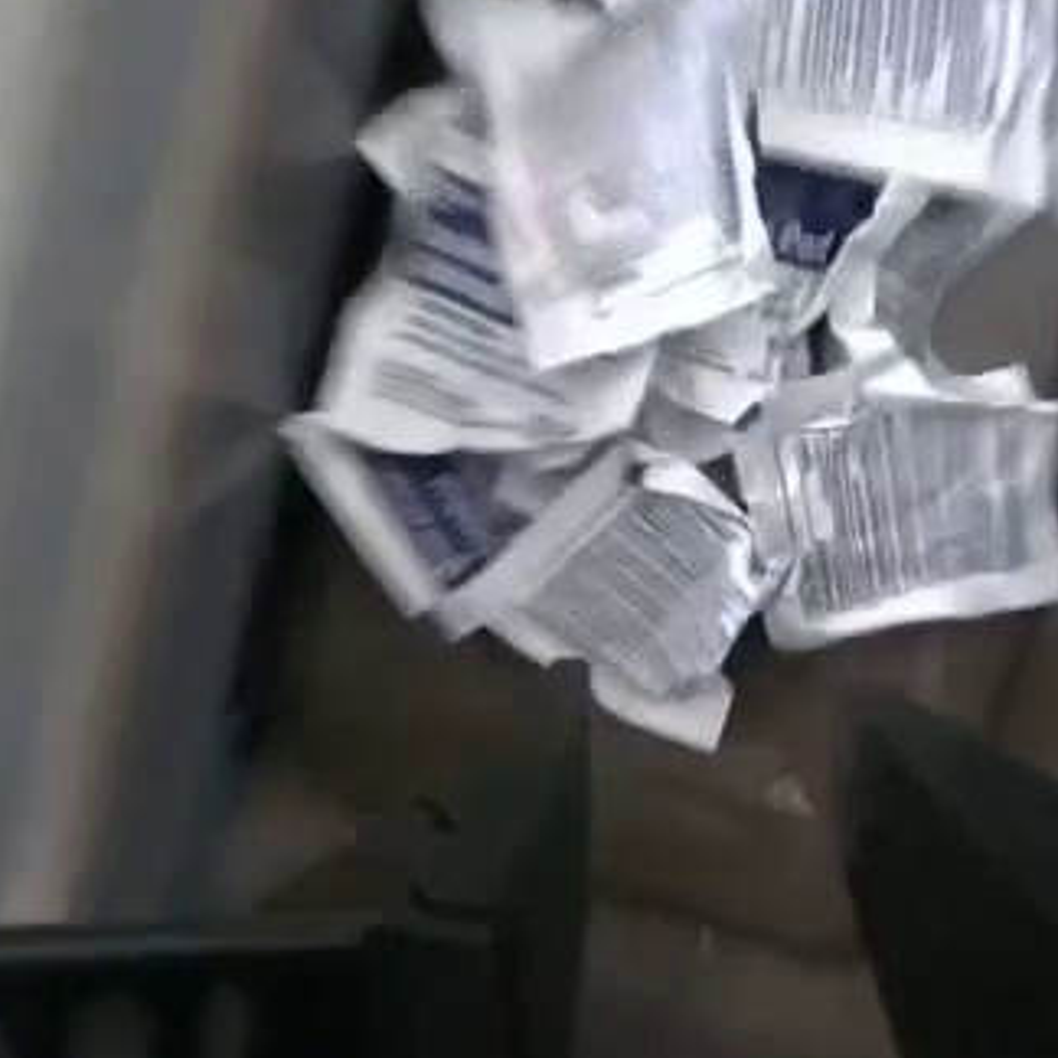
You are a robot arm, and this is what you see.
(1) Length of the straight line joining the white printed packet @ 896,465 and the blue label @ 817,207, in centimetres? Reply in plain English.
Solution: I get 4.0 cm.
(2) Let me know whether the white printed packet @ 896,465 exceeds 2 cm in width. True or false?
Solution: true
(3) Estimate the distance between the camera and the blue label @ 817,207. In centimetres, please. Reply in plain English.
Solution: Its depth is about 14.6 cm.
